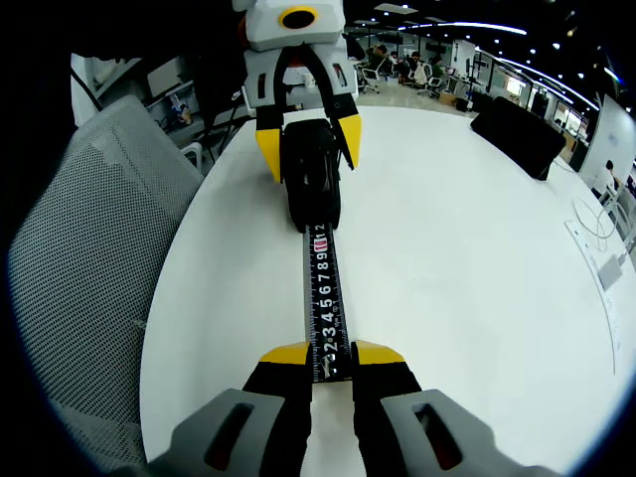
Compared with the point at [192, 302], is the point at [434, 200] farther from the camera? Return a boolean. true
is the point at [248, 131] nearer to camera compared to the point at [287, 286]
Return a boolean. false
How far is the blade near [327, 288] from where the picture was taken in cm? 14.7 centimetres
Report the depth value at the point at [388, 87]. Answer in cm. 359.8 centimetres
Please tell me the depth of the point at [413, 91] as seen from the camera. Answer in cm. 349.6 centimetres
Tell me the distance from the viewpoint to the point at [454, 196]. Answer in cm. 21.0 centimetres
In three-dimensional space, how far apart are the blade near [327, 288] and the point at [287, 286] in cm? 3.2 centimetres
